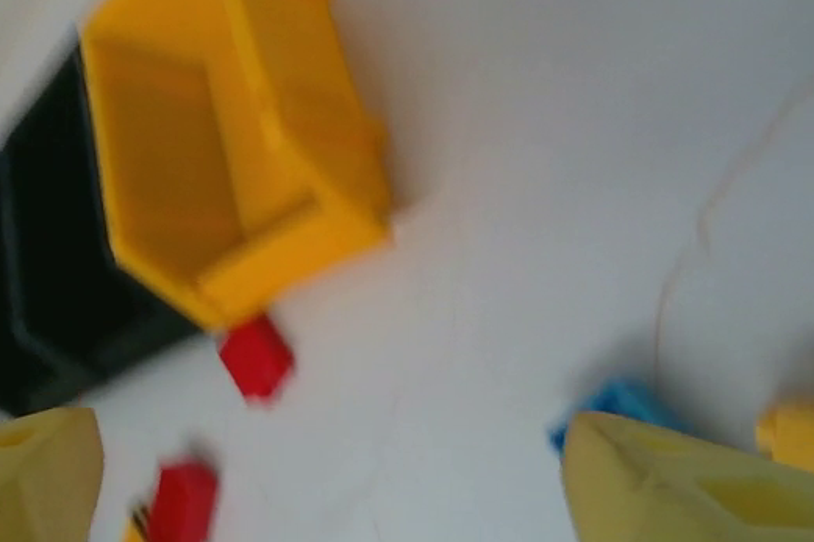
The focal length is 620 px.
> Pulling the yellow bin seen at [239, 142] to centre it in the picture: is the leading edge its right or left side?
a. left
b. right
b
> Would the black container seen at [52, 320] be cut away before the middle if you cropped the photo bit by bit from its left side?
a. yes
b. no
a
